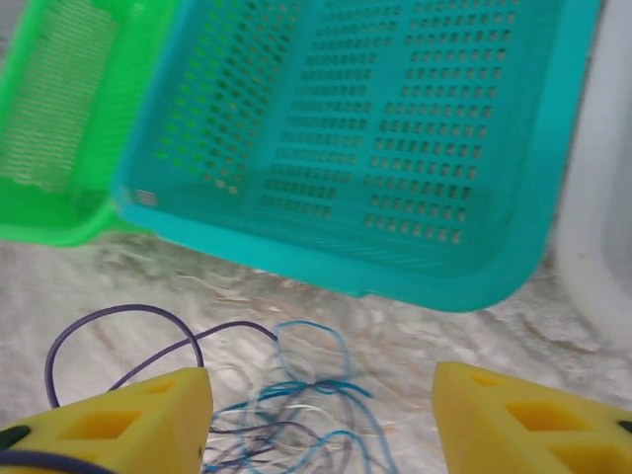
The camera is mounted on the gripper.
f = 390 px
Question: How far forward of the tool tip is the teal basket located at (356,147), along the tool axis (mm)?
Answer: The remaining forward travel before the fingers are even with the teal basket located at (356,147) is 235 mm.

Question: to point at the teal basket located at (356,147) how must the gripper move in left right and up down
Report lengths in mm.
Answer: The sideways and vertical offset from the gripper's axis to the teal basket located at (356,147) is 31 mm to the right and 6 mm up.

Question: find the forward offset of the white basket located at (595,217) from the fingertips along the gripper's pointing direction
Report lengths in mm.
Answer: The forward distance from the fingertips along the gripper's axis to the white basket located at (595,217) is 53 mm.

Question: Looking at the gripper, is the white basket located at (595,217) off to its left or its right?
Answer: Horizontally, the white basket located at (595,217) is offset from the gripper to the right.

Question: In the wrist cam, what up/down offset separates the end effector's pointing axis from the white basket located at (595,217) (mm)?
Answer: Seen from the wrist camera, the white basket located at (595,217) sits off the gripper axis vertically, at 21 mm up.

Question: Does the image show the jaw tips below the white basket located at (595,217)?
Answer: Yes.

